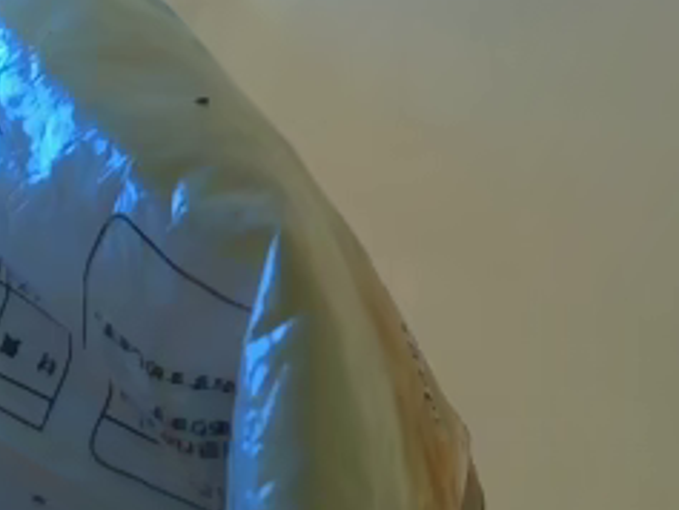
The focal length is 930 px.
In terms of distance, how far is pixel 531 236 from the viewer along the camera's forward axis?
0.770 feet

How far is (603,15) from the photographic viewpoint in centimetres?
20.1

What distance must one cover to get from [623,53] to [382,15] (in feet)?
0.17

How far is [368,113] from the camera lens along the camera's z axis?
0.724 feet

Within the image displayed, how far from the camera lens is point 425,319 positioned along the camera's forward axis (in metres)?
0.25

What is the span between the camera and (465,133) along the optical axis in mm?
221

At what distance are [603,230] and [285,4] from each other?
9.4 centimetres

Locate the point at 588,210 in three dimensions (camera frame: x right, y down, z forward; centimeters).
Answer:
(6.0, -1.1, 22.8)

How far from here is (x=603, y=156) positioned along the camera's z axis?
0.720 feet

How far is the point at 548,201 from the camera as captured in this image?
0.23 m

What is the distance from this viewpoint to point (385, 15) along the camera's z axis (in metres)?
0.21

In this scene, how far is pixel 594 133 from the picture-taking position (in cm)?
21.6

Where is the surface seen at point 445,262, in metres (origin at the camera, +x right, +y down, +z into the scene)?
(0.027, 0.002, 0.242)

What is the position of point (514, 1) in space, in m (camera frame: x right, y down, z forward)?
(0.037, -0.055, 0.201)
